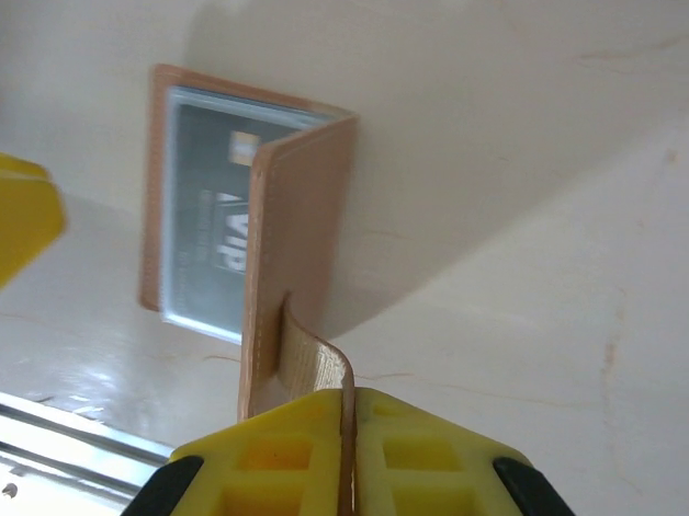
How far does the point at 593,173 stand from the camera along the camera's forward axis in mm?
144

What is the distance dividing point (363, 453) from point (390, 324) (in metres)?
0.115

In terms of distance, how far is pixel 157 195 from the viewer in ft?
0.589

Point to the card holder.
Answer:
[306, 214]

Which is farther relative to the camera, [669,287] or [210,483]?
[669,287]

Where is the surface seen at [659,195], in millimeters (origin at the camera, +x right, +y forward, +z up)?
(105, 142, 21)

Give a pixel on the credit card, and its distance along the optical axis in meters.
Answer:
[213,236], 0.172 meters

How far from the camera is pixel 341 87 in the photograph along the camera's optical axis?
5.94 inches

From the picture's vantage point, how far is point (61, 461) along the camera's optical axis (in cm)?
25.2

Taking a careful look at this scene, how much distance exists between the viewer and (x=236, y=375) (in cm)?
20.4

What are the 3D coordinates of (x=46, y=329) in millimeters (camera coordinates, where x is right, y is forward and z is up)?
(-153, 218, -37)

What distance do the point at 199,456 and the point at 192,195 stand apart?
12.6 cm

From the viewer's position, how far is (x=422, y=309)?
17.3cm

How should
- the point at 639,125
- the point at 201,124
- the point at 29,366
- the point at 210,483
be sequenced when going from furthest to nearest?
the point at 29,366 > the point at 201,124 > the point at 639,125 > the point at 210,483

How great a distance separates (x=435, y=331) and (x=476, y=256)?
3.6 cm

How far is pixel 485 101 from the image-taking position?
0.143 metres

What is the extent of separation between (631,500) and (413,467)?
0.172 meters

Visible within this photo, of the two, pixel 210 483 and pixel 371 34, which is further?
pixel 371 34

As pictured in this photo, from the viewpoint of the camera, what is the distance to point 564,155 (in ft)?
0.473
